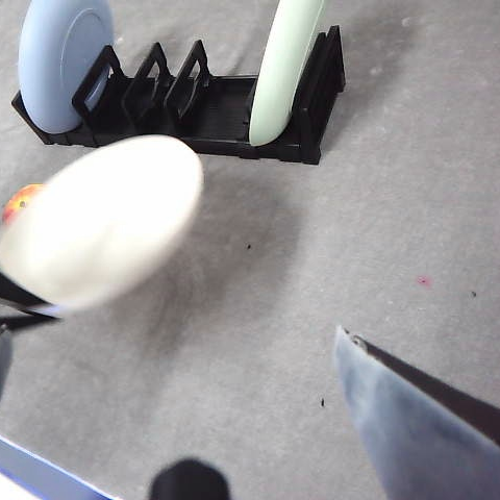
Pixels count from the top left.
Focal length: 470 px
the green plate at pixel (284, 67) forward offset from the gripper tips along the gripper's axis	0.287 m.
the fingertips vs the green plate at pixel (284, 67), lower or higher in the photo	Lower.
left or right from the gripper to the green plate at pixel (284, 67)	Right.
